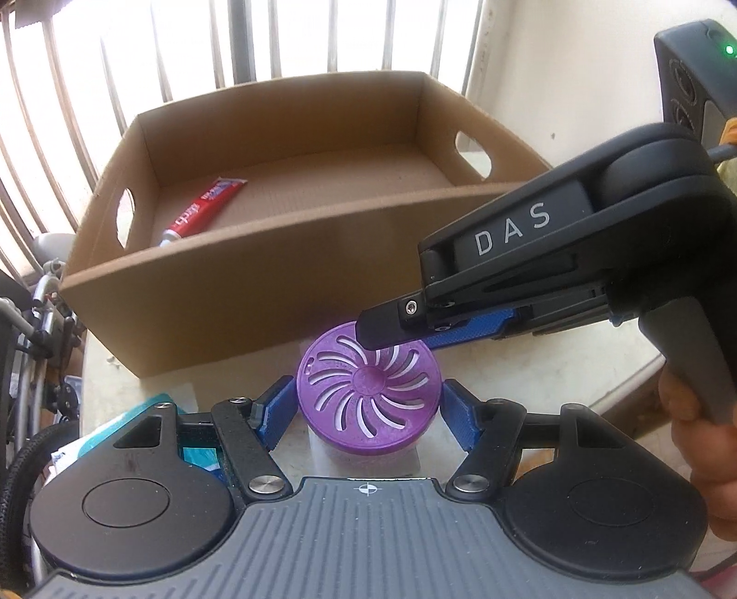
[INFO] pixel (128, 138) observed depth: 25.9 cm
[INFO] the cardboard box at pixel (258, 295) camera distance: 20.1 cm
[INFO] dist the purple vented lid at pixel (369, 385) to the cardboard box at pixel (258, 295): 9.8 cm
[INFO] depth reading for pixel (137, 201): 28.6 cm
